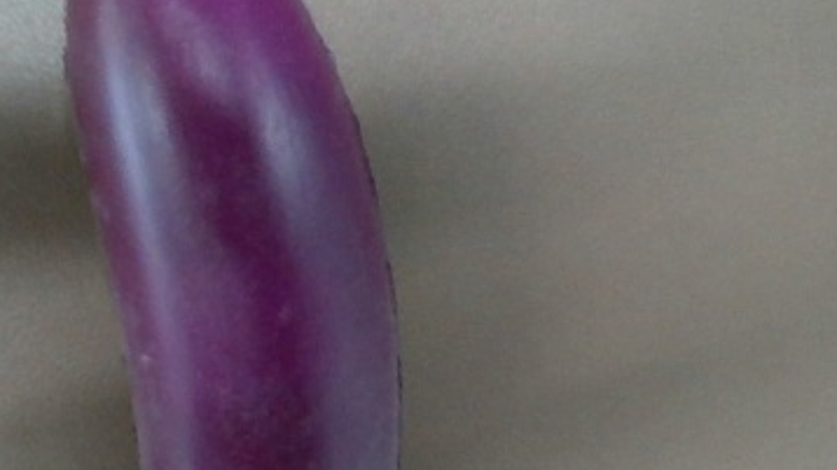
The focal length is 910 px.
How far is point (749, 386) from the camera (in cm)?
19.4
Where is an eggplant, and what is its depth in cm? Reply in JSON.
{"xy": [230, 178], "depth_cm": 11.2}
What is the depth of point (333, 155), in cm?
11.8
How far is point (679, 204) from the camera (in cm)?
17.9
